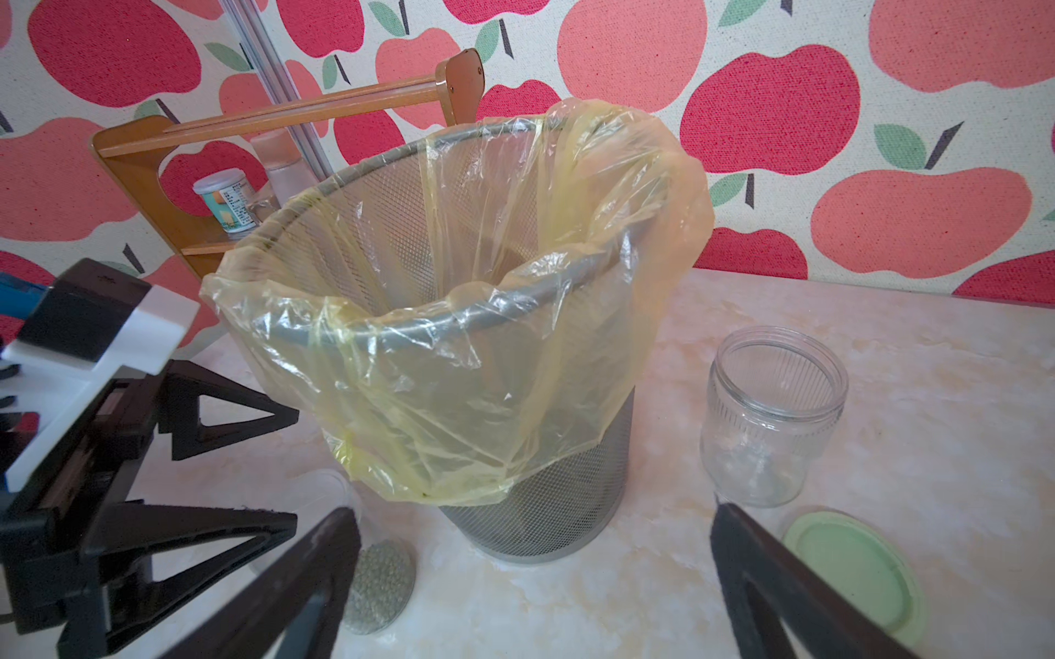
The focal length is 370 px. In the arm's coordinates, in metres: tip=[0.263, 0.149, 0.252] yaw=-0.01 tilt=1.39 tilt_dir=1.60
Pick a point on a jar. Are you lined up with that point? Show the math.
Jar: pixel (778, 383)
Going straight down, the gripper lands: below the picture
Offset right in the picture ≈ 0.147 m
Offset up in the picture ≈ 0.128 m
Picture right, in the arm's axes = (cos(yaw), sin(yaw)) = (cos(-0.01), sin(-0.01)) = (1.000, -0.010)
Picture up, in the arm's axes = (-sin(yaw), cos(yaw)) = (0.010, 1.000)
Move = offset right × picture right + offset up × picture up = 0.147 × (1.000, -0.010) + 0.128 × (0.010, 1.000) = (0.148, 0.127) m
Goal = tip + move = (0.263, 0.149) + (0.148, 0.127) = (0.411, 0.276) m
Distance to move = √(0.148² + 0.127²) = 0.195 m
Lined up (within 0.02 m)? 0.195 ≥ 0.02, so no
